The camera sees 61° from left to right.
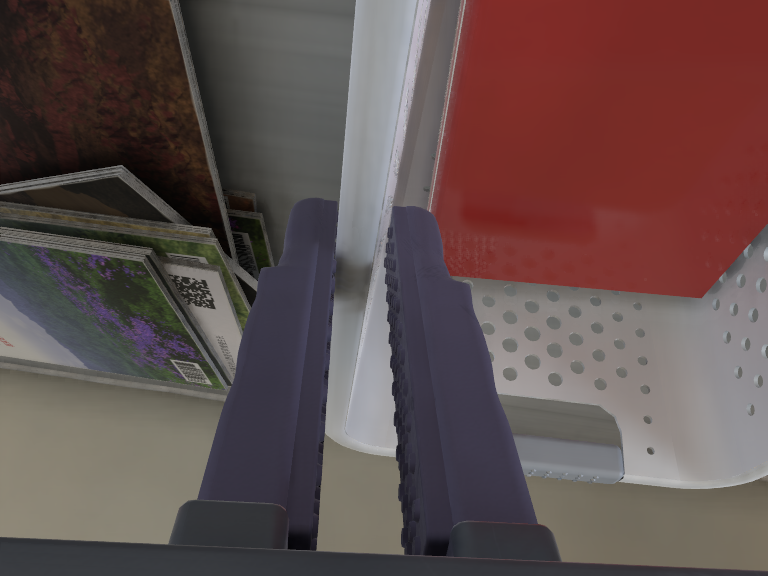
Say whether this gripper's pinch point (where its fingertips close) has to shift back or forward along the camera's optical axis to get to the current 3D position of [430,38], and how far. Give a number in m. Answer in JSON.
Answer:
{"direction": "forward", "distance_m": 0.027}

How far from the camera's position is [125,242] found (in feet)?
1.01

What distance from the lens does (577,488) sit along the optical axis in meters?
0.56

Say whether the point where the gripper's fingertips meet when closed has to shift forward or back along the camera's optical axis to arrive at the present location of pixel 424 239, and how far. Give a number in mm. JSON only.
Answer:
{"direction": "back", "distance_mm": 20}

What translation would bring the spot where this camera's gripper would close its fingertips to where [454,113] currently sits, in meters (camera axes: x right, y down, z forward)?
(0.026, -0.036, 0.022)

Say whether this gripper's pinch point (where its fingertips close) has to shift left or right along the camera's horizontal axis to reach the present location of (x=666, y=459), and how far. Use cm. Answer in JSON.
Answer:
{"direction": "right", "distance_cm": 11.4}

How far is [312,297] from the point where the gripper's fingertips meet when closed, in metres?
0.05

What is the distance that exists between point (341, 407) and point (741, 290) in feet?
0.50

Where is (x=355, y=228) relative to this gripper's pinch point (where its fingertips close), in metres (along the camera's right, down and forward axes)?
(0.000, 0.002, -0.038)

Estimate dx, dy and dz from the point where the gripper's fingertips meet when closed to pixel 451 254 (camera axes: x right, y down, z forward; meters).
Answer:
(0.031, 0.001, 0.080)

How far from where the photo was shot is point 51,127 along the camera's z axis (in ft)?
0.93

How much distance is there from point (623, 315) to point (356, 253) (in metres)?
0.18

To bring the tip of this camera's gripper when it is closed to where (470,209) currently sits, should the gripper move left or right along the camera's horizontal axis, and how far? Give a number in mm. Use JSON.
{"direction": "right", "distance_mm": 35}

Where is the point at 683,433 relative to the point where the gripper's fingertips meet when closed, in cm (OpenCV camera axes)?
(12.2, 7.1, 8.8)

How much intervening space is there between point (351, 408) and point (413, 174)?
0.294ft

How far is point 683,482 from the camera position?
249 mm

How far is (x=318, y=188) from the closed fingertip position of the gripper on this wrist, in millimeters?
169

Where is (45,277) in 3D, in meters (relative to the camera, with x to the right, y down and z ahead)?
(-0.174, -0.005, 0.336)

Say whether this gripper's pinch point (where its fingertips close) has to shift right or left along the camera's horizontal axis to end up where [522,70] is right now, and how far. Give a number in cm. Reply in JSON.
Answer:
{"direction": "right", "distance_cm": 4.2}

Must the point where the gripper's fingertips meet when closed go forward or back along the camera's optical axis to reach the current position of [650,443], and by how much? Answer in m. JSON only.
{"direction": "forward", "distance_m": 0.086}
